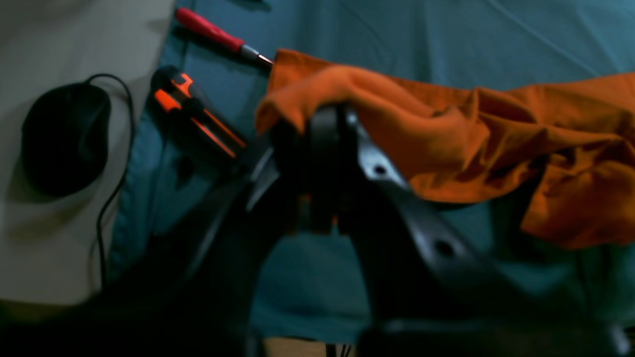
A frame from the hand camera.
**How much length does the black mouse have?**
101mm.

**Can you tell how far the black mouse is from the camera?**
270mm.

